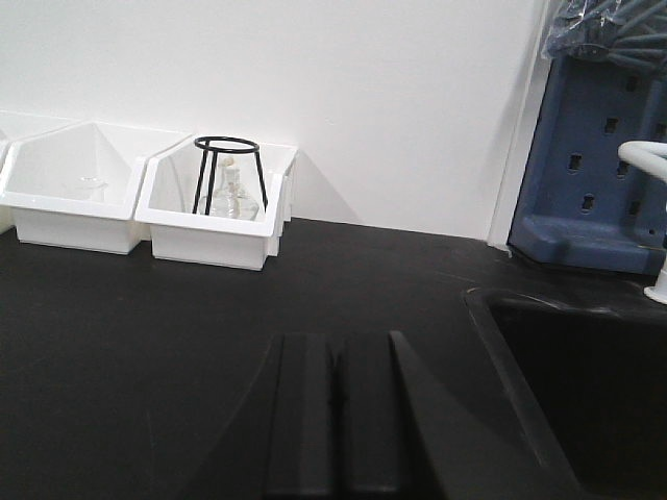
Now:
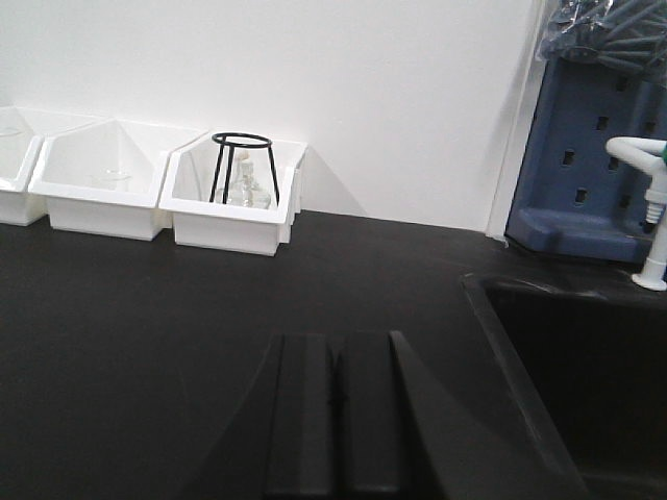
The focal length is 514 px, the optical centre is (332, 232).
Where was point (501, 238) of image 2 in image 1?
[504, 247]
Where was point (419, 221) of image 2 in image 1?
[417, 229]
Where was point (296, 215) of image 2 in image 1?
[285, 223]
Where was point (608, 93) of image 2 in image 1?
[617, 93]
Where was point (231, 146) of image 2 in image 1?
[215, 151]
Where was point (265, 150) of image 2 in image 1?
[251, 155]
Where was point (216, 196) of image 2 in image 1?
[199, 205]
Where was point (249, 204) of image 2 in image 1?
[235, 214]
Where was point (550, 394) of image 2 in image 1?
[558, 416]
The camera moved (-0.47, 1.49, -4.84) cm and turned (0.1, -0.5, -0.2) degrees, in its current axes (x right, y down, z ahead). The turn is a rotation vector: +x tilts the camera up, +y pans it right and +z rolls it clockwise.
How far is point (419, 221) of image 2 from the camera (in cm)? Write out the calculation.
Same point in image 1: (417, 229)
Lens distortion: small
Without the rotation = (417, 229) rotated by (-0.1, 0.5, 0.2) degrees = (422, 230)
Disparity in y = 230 - 221 = 9 px, too small to triangulate
Depth by eye ≈ 84.9 cm
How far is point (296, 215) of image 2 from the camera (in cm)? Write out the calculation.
Same point in image 1: (285, 223)
Lens distortion: small
Without the rotation = (285, 223) rotated by (-0.1, 0.5, 0.2) degrees = (290, 224)
Disparity in y = 224 - 215 = 9 px, too small to triangulate
Depth by eye ≈ 82.0 cm
